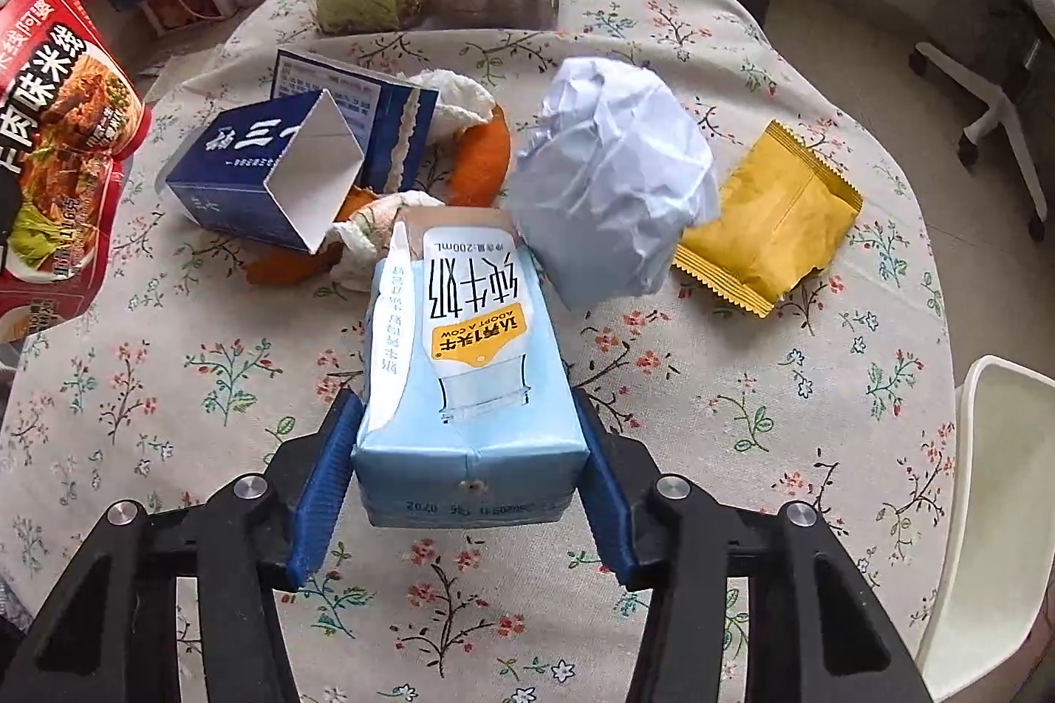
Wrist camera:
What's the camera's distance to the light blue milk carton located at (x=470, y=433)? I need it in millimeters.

92 millimeters

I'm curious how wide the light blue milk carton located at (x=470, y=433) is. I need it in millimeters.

47 millimeters

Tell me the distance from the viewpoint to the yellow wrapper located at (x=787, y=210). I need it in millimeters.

174 millimeters

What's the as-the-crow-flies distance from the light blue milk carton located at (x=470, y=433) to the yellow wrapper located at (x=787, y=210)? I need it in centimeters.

18 centimeters

